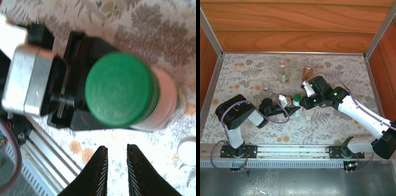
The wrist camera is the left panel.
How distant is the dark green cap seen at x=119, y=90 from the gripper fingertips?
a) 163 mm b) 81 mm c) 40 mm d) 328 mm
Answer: c
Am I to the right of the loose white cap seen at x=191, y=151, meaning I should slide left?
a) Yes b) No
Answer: b
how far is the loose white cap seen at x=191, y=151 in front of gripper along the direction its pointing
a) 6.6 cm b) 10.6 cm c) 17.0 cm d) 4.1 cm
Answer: b
